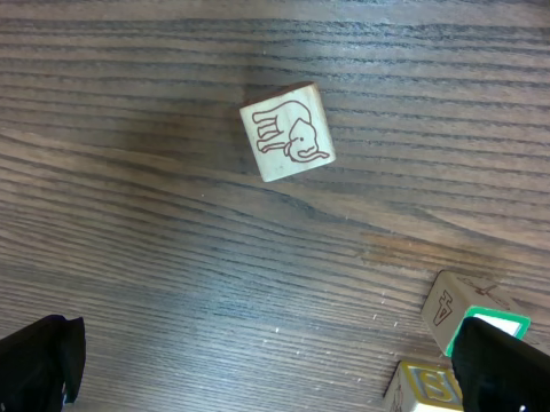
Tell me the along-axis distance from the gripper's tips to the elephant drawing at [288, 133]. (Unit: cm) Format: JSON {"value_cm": 6.6}
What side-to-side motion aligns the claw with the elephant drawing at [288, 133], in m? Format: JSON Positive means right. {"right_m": 0.013}
